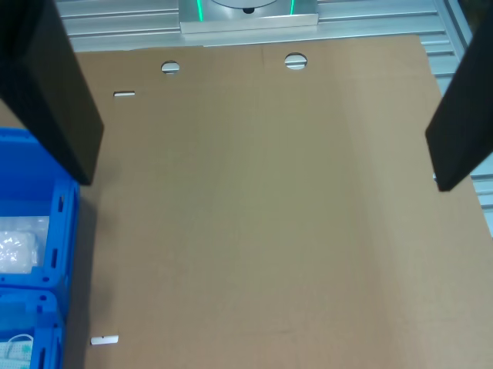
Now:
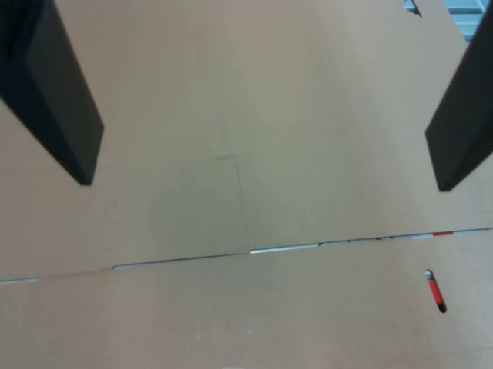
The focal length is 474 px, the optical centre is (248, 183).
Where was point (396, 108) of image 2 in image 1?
[415, 284]
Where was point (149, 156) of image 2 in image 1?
[233, 329]
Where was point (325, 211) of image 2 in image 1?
out of view
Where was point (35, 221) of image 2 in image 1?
out of view
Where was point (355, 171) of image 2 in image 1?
[379, 344]
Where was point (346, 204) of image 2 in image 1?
out of view
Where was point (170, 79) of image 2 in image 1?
[247, 259]
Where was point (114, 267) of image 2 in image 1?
out of view
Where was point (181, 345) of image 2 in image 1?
out of view
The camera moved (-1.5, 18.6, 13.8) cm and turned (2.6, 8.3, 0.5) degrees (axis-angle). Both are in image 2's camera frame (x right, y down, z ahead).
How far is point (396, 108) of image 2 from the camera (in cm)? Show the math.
In image 1: (415, 284)
Lens distortion: small
With the camera's turn undone = (415, 284) rotated by (-2.6, -8.3, -0.5) degrees = (343, 301)
Shift in y = 301 - 108 = 193 px
Pixels from centre = 301 - 183 = 118 px
Depth = (focal length * move down - pixels from centre * move ahead) / shift = (474 * 18.6 - 118 * 13.8) / 193 = (8816.4 - 1628.4) / 193 = 7188 / 193 = 37.2 cm
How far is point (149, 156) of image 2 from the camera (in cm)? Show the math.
In image 1: (233, 329)
Lens distortion: small
With the camera's turn undone = (233, 329) rotated by (-2.6, -8.3, -0.5) degrees = (164, 356)
Shift in y = 356 - 156 = 200 px
Pixels from centre = 356 - 183 = 173 px
Depth = (focal length * move down - pixels from centre * move ahead) / shift = (474 * 18.6 - 173 * 13.8) / 200 = (8816.4 - 2387.4) / 200 = 6429 / 200 = 32.1 cm
